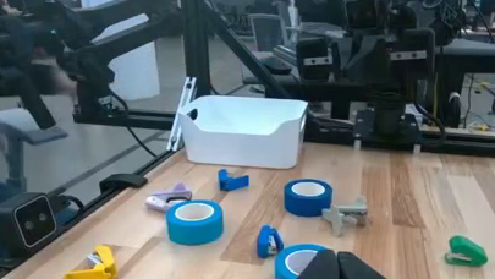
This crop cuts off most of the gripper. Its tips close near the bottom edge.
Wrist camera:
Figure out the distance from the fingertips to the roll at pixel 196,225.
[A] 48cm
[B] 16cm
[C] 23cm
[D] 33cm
[D] 33cm
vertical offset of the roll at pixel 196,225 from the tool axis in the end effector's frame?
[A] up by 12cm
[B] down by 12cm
[B] down by 12cm
